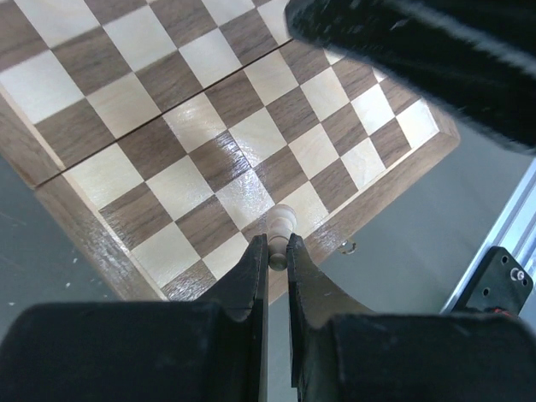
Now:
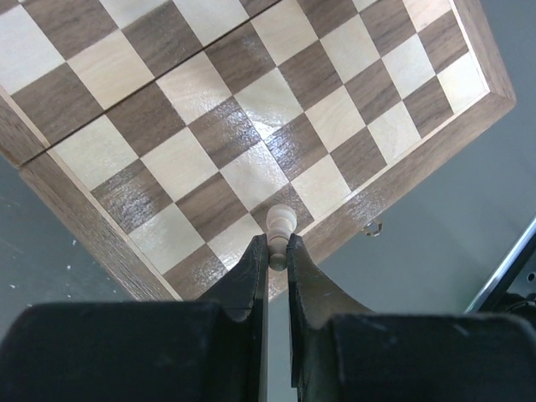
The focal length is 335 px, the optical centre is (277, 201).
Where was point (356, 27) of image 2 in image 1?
[330, 77]
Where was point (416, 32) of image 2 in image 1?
[378, 82]
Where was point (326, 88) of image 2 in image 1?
[306, 125]
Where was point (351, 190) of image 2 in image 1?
[329, 212]
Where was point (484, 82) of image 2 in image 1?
[434, 123]
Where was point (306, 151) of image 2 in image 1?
[290, 178]
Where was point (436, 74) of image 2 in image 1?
[395, 116]
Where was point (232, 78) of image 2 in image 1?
[227, 114]
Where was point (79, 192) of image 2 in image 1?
[88, 211]
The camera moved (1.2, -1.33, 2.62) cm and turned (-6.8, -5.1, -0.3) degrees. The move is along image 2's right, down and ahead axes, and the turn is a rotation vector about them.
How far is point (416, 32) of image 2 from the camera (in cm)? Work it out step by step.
Match in image 1: (378, 82)
Lens distortion: small
With the camera's turn undone = (378, 82) rotated by (6.8, 5.1, 0.3) degrees = (419, 31)
Disparity in x = 419 - 416 = 3 px, too small to triangulate
Depth: about 21.1 cm
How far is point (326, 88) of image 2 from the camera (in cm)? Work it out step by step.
Match in image 1: (306, 125)
Lens distortion: small
With the camera's turn undone = (306, 125) rotated by (6.8, 5.1, 0.3) degrees = (338, 81)
Disparity in x = 338 - 326 = 12 px
Pixels from centre = 338 - 277 = 61 px
Depth = (focal length * move right - pixels from centre * move ahead) / disparity = (335 * 1.2 - 61 * 2.62) / 12 = (402 - 159.82) / 12 = 242.18 / 12 = 20.2 cm
